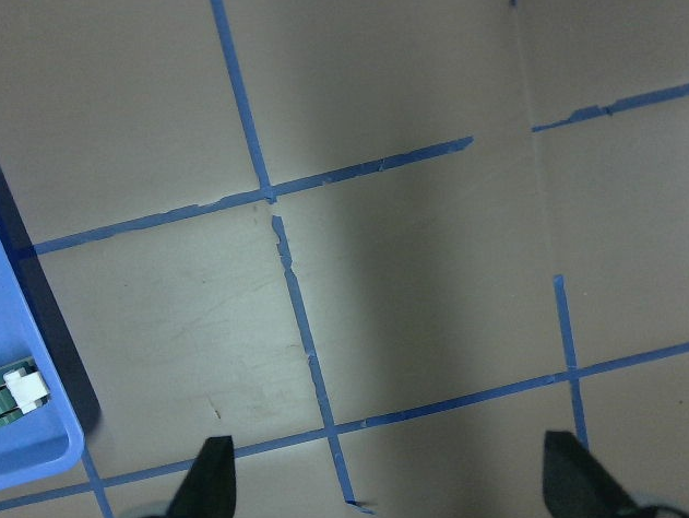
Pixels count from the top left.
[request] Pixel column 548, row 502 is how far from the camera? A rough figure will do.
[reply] About 0.14 metres.
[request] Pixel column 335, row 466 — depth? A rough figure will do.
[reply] About 0.49 metres.
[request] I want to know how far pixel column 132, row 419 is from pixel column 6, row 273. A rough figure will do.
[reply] About 0.17 metres.
